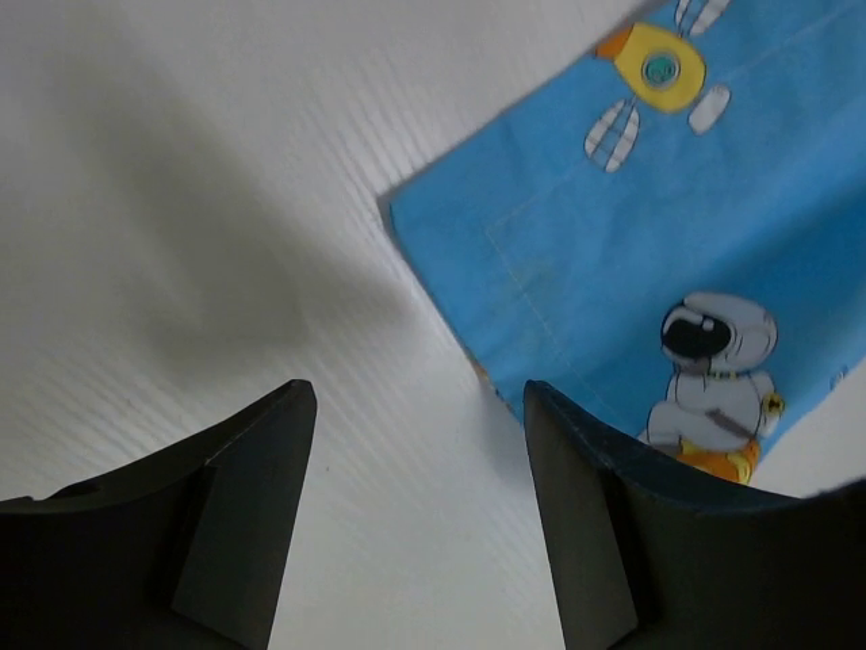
<question>Is the white astronaut helmet closer to the image's left edge than to its right edge?</question>
<answer>no</answer>
<question>Suppose the cloth located at x=642, y=243 gets flicked horizontally so it leaves the picture as soon as possible. Does it go right or left?</question>
<answer>right</answer>
<question>If the robot shifts sideways to the camera's left, does it go away from or toward the white astronaut helmet?</question>
<answer>away from</answer>
